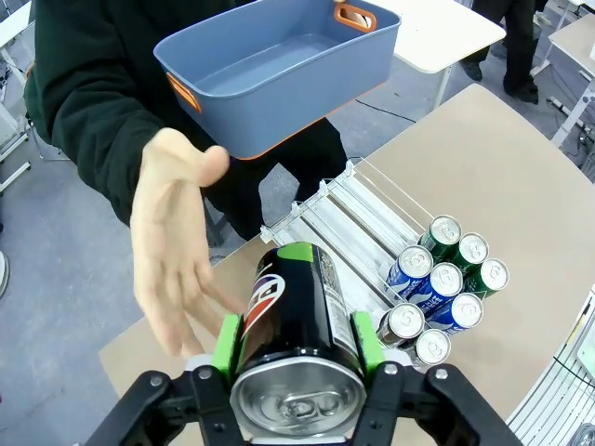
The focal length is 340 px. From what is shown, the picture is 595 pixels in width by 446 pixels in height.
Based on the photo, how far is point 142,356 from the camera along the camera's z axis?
54.7 cm

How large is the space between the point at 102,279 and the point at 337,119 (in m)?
1.66

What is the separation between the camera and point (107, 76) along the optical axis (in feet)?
1.30

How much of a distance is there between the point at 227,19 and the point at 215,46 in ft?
0.15

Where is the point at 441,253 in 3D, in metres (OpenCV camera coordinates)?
(0.224, 0.045, 0.494)

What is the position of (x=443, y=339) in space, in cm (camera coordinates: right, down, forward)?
(20.5, 16.3, 42.3)

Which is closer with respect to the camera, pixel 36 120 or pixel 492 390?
pixel 492 390

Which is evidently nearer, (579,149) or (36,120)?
(36,120)

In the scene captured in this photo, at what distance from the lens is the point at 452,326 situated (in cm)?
43.4

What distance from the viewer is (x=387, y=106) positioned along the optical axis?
2023 mm

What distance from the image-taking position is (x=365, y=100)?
2060mm

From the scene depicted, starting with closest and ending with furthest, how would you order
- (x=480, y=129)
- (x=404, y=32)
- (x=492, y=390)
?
(x=492, y=390)
(x=480, y=129)
(x=404, y=32)

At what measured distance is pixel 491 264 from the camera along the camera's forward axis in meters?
0.45

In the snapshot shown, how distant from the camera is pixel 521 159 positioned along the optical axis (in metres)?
0.71

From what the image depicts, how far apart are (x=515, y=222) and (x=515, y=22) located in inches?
76.25

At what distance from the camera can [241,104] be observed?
1.084 ft

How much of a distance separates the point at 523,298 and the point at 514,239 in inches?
5.18

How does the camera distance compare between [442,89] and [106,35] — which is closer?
[106,35]

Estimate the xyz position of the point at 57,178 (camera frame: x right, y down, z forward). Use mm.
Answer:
(-1689, -320, 1890)

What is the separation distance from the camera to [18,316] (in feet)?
4.71

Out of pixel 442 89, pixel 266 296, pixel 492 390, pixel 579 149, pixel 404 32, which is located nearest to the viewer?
pixel 266 296

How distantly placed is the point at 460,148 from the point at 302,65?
0.55 meters

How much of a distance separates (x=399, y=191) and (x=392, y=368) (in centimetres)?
61.3
